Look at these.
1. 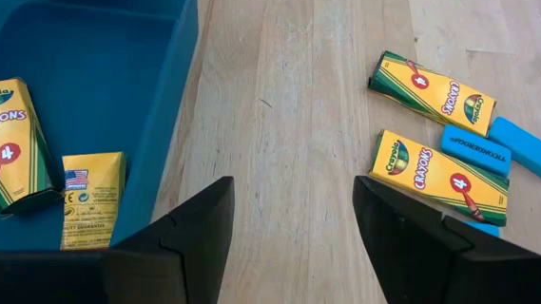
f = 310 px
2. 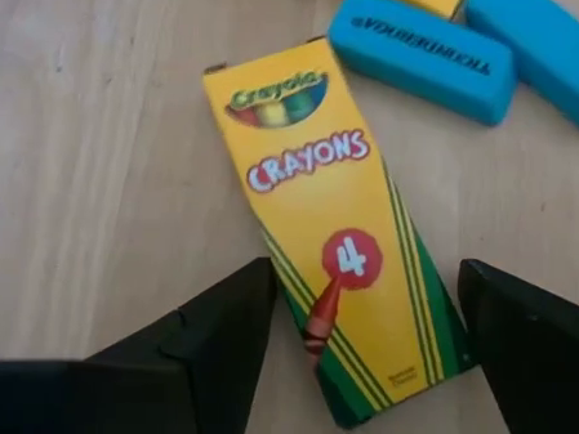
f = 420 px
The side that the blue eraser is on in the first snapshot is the right.
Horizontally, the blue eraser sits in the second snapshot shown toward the right.
